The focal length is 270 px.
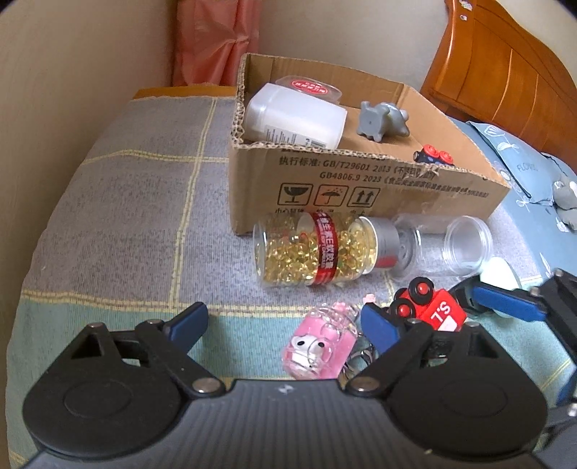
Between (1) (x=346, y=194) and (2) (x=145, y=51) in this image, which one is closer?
(1) (x=346, y=194)

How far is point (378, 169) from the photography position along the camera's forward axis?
15.4cm

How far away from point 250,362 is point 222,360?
0.053ft

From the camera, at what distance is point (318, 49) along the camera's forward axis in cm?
81.8

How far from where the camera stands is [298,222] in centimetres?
16.2

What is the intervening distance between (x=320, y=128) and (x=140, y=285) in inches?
7.04

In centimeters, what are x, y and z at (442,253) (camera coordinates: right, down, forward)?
(14.6, 1.0, 21.9)

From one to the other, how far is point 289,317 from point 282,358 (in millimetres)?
27

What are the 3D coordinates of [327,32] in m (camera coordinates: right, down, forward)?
(0.154, -0.775, 0.758)

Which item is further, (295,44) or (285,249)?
(295,44)

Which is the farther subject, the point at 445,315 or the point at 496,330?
the point at 496,330

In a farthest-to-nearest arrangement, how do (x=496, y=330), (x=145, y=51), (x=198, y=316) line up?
(x=145, y=51), (x=496, y=330), (x=198, y=316)

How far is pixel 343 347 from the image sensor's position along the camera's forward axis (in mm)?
141

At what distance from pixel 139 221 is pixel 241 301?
100 mm

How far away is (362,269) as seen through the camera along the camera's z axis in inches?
6.65

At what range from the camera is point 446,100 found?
2.570 ft

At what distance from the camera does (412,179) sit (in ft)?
0.537

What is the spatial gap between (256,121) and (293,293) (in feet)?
0.463

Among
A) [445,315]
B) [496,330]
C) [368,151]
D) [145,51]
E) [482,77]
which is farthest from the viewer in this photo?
[482,77]

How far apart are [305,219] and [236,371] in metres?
0.098

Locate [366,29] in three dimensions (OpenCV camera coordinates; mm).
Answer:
(306, -803, 743)

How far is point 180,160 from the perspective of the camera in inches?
9.08

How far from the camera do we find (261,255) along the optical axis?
0.522 ft
